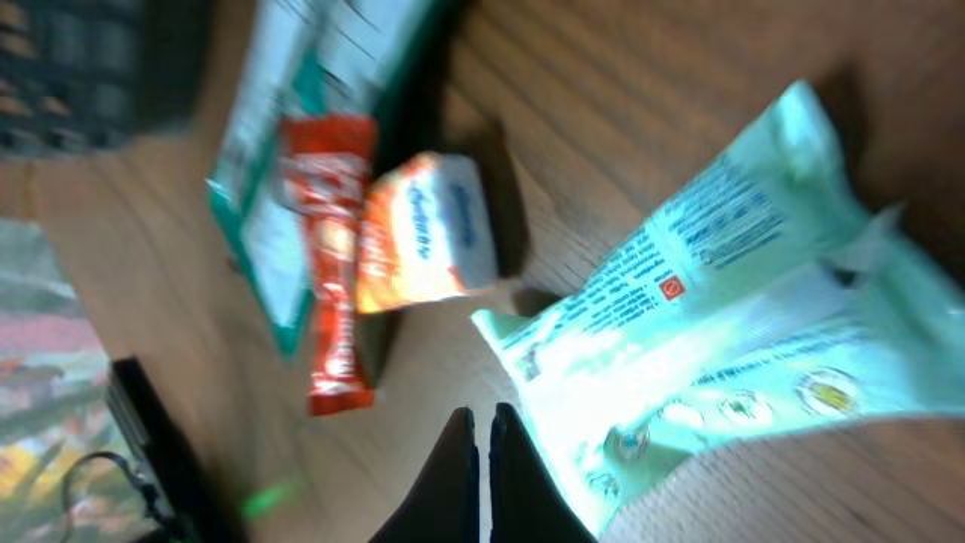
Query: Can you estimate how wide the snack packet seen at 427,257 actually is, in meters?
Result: Around 0.052 meters across.
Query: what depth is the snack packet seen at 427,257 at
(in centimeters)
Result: About 18.0 centimeters from the camera.
